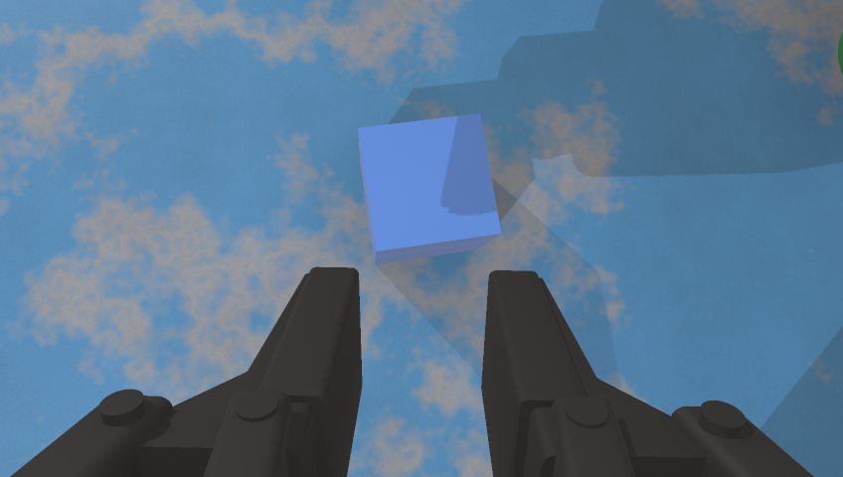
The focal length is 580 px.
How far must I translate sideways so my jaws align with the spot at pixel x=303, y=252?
4.6 cm left.
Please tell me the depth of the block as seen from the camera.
18.4 cm.
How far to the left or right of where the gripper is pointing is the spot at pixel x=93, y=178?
12.4 cm left.
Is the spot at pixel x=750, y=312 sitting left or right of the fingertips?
Right.
